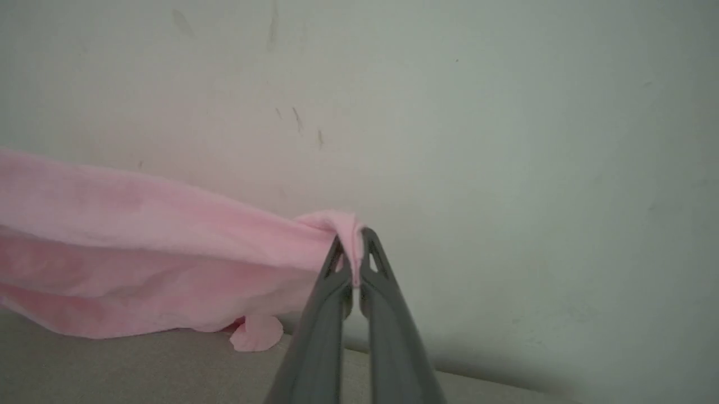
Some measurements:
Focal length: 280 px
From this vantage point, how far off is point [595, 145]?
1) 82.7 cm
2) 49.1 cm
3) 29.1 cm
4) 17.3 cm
4
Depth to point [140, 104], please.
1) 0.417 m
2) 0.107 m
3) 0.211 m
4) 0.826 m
3
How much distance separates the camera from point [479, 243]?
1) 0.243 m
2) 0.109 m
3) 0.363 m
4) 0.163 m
1
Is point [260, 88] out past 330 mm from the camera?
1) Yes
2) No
2
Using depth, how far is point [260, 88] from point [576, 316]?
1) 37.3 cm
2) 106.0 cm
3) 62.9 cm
1
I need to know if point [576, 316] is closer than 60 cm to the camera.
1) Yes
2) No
1
